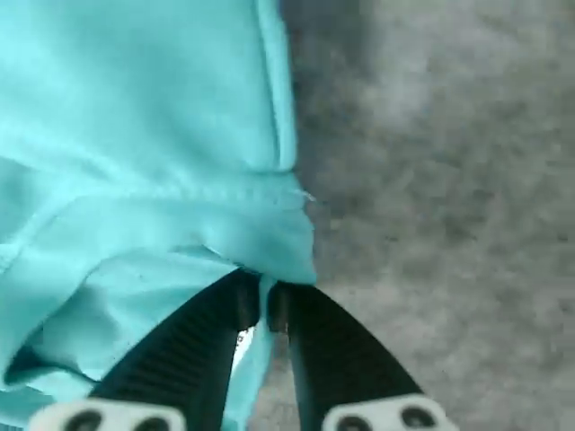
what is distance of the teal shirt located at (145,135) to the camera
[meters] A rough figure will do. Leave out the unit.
0.09
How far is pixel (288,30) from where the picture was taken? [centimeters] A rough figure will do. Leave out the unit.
8
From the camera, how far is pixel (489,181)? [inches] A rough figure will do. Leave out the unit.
4
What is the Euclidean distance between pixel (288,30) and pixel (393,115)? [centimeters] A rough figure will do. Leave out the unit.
3
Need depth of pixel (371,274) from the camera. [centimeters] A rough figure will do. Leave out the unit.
12
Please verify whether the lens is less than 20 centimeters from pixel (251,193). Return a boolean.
True
